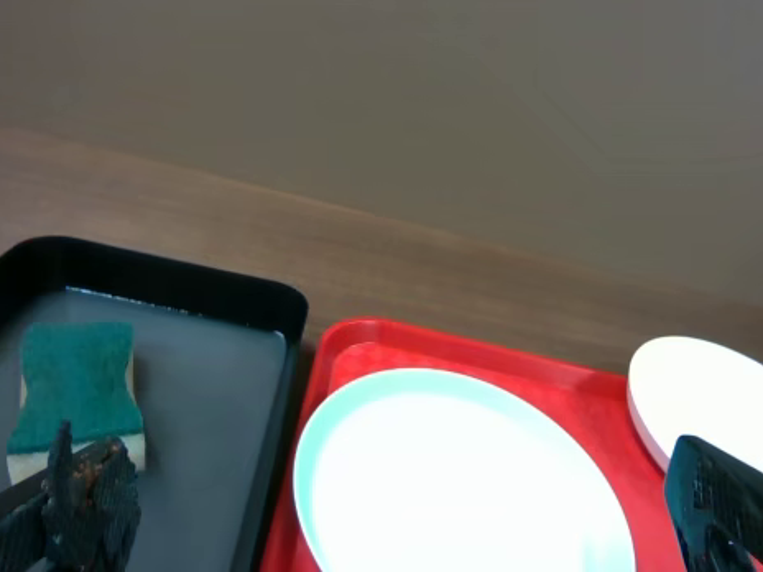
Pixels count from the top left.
If this photo were rotated 180 degrees, would the green sponge end up left of centre?
No.
Which gripper side, left or right, should face the green sponge for a sideways push, as the camera sees it?
Left.
Turn this picture through a half turn: is the narrow black tray at [221, 319] then on the left or right of it?
Right.
